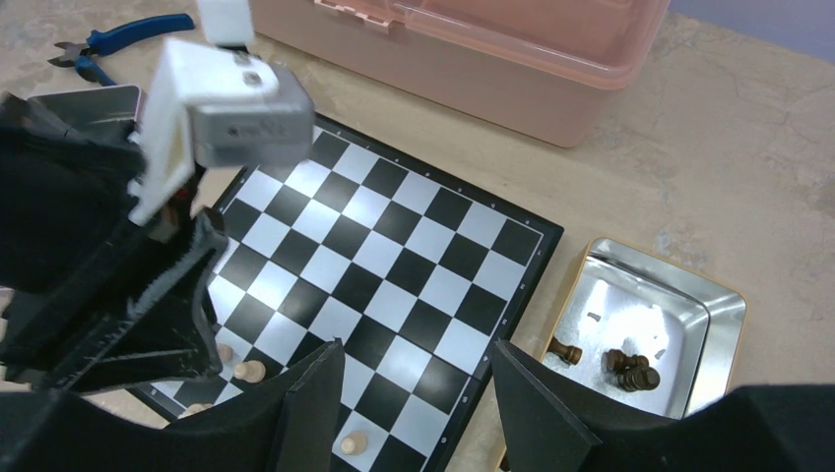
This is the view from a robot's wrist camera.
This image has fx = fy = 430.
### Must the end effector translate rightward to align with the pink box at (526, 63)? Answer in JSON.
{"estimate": true}

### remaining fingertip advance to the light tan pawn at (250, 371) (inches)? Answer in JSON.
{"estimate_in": 3.3}

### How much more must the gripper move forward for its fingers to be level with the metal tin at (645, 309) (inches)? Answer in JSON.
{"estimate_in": 5.1}

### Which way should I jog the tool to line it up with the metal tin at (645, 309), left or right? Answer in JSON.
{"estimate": "right"}

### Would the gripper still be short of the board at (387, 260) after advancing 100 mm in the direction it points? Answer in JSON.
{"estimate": true}

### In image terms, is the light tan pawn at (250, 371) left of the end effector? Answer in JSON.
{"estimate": true}

